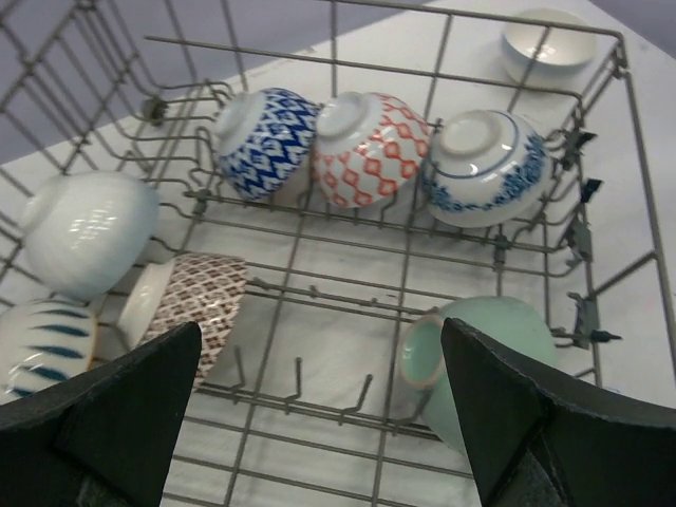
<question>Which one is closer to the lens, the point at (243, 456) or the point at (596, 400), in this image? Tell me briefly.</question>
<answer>The point at (596, 400), by the look of it.</answer>
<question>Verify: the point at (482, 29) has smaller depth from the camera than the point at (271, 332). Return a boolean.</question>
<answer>false</answer>
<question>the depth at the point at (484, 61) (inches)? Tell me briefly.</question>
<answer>Estimated at 22.1 inches.</answer>
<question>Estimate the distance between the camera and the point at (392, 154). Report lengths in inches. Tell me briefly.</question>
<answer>13.1 inches.</answer>
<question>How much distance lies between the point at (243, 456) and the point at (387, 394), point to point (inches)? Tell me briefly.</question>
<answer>Close to 5.0 inches.</answer>
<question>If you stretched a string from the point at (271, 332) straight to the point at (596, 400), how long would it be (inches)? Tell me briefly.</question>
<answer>Just about 12.6 inches.</answer>
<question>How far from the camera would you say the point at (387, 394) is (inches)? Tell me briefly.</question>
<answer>13.5 inches, roughly.</answer>
